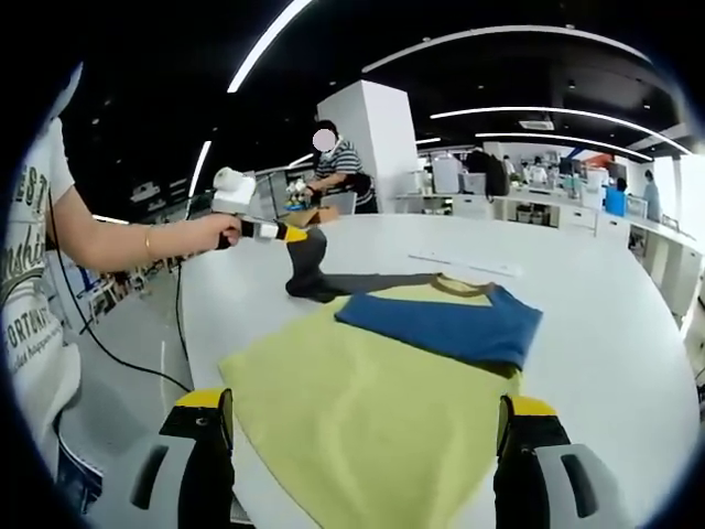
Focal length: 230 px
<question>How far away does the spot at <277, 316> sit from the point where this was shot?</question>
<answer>approximately 16.4 inches</answer>
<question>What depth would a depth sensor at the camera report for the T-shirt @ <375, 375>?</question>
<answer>approximately 9.9 inches</answer>
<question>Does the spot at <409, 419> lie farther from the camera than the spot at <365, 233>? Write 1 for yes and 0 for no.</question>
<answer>0</answer>
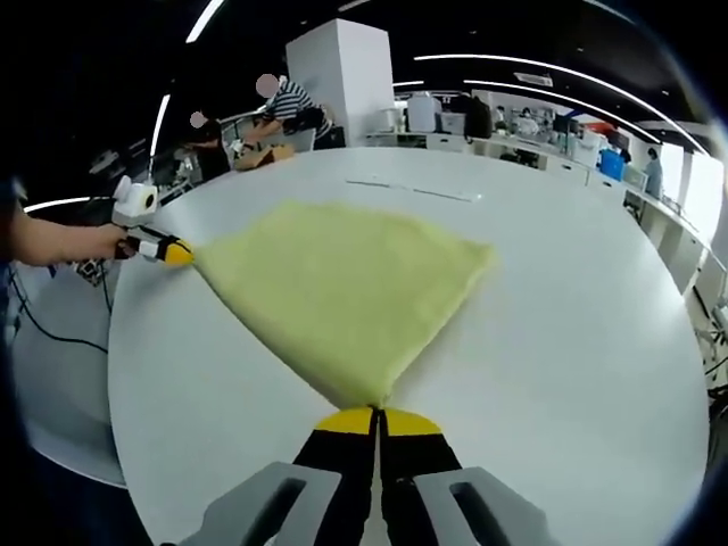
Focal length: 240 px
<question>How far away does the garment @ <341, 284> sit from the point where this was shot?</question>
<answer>approximately 7.5 inches</answer>
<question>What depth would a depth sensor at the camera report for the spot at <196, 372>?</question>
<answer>approximately 5.8 inches</answer>
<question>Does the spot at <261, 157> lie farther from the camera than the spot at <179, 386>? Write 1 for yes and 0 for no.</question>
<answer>1</answer>
